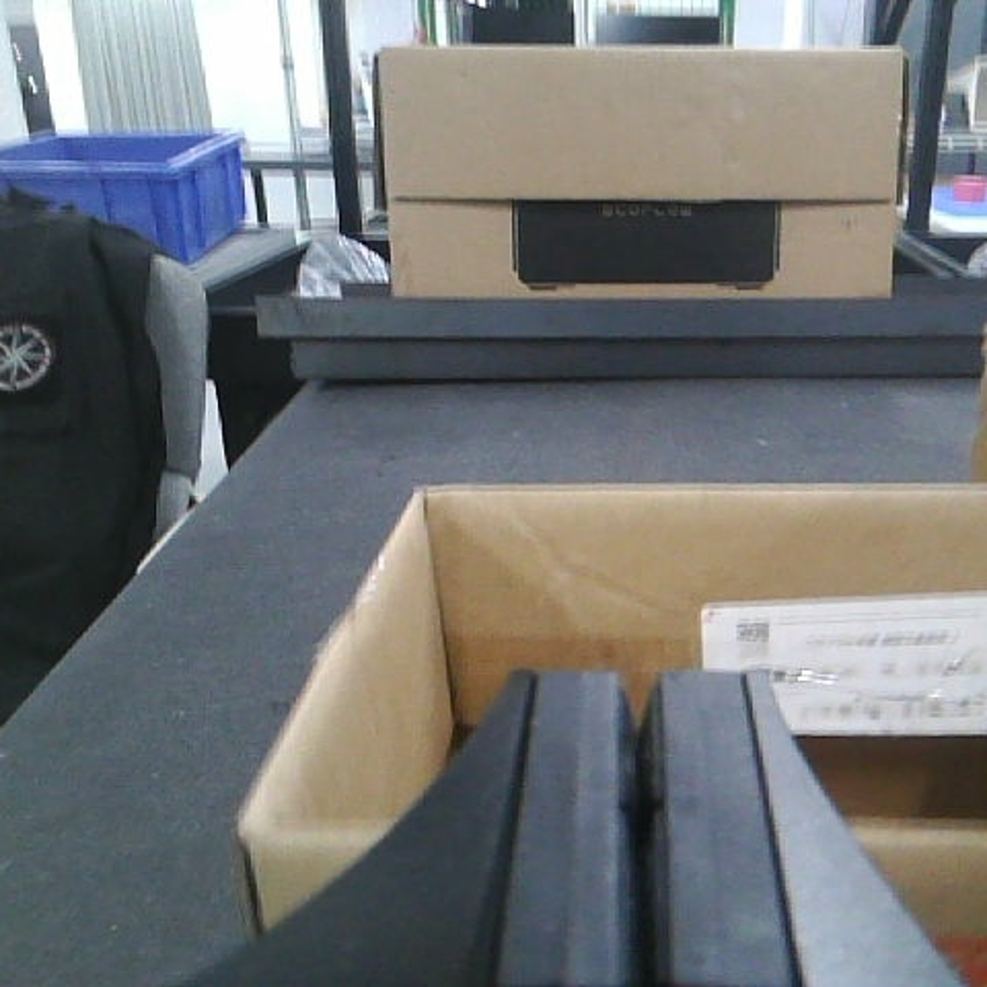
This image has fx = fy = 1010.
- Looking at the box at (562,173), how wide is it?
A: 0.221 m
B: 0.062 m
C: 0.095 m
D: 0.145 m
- A: 0.221 m
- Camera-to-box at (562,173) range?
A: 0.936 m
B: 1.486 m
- A: 0.936 m
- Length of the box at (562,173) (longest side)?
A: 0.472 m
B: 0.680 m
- A: 0.472 m
